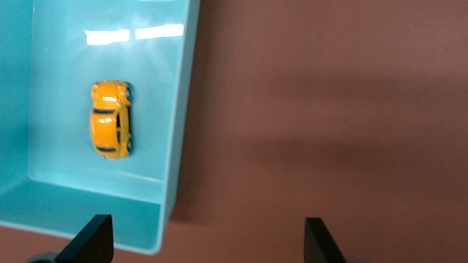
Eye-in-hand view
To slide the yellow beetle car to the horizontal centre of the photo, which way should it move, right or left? Right
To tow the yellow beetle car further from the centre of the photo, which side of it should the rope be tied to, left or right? Left
